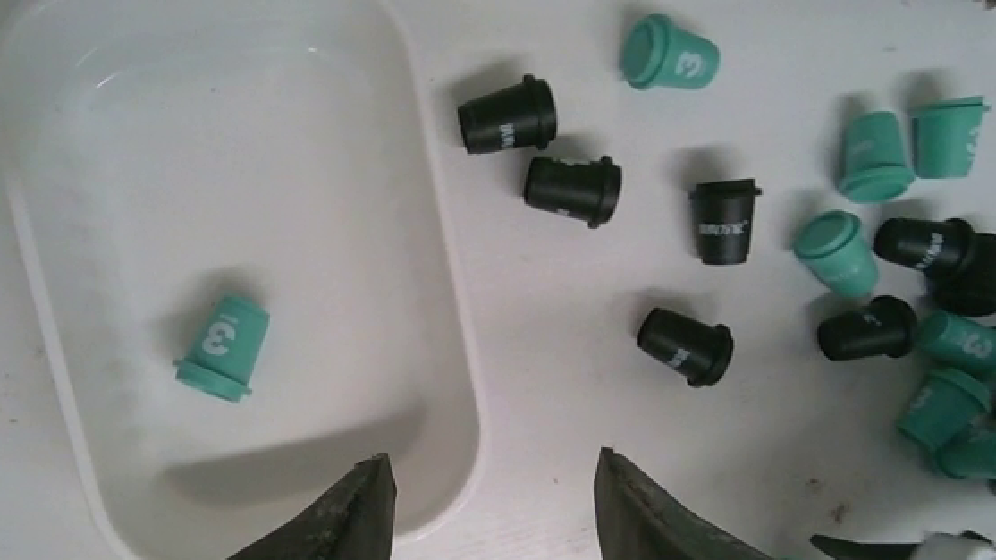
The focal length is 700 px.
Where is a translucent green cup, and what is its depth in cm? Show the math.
Location: (669, 58)
Edge pixels: (623, 51), (717, 51)
Size in the image = 717 − 623 = 94 px
Actual size ≈ 4.7 cm
Depth = focal length × actual size / size in the image = 700 × 4.7 / 94 = 35.0 cm
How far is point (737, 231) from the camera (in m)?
0.360
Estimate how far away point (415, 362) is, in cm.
35.5
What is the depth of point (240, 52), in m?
0.323
